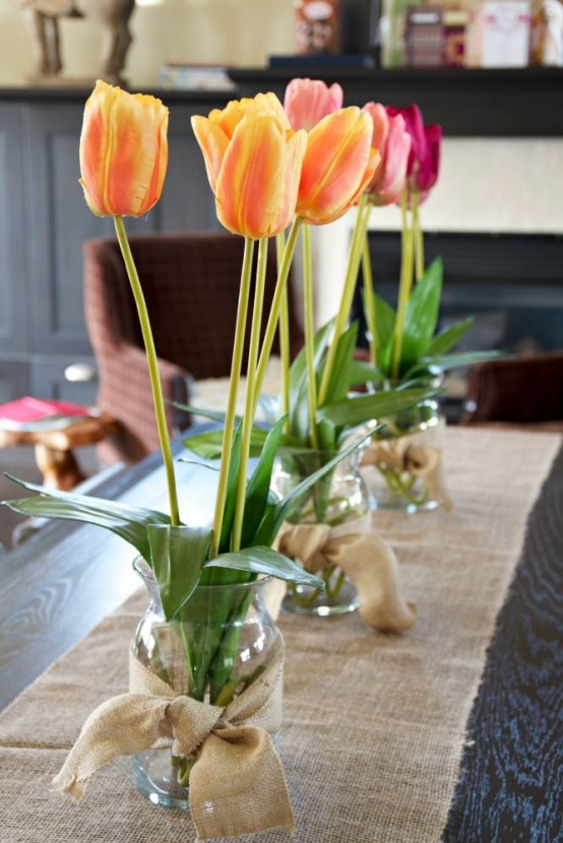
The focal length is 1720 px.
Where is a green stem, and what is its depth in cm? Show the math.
Pixel: (231, 396)
Opposite edges: (212, 558), (249, 238)
Size in the image = √((249 − 212)² + (558 − 238)²) = 322 px
Real size ≈ 21.4 cm
Distance = focal length × real size / size in the image = 1720 × 21.4 / 322 = 114.3 cm
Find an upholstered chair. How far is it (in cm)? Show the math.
Pixel: (175, 321)
Opposite edges: (106, 461), (205, 232)
Size in the image = √((205 − 106)² + (461 − 232)²) = 249 px
Real size ≈ 56.6 cm
Distance = focal length × real size / size in the image = 1720 × 56.6 / 249 = 391.0 cm
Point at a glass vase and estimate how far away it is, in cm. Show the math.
Pixel: (198, 664)
Opposite edges: (151, 800), (227, 585)
Size in the image = √((227 − 151)² + (800 − 585)²) = 228 px
Real size ≈ 15.6 cm
Distance = focal length × real size / size in the image = 1720 × 15.6 / 228 = 117.7 cm
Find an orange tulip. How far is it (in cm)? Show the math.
Pixel: (252, 165)
Opposite edges: (242, 100), (263, 236)
Size in the image = √((263 − 242)² + (236 − 100)²) = 138 px
Real size ≈ 8.6 cm
Distance = focal length × real size / size in the image = 1720 × 8.6 / 138 = 107.2 cm
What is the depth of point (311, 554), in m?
1.466
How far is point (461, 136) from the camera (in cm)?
448.3
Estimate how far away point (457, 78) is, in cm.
435.7
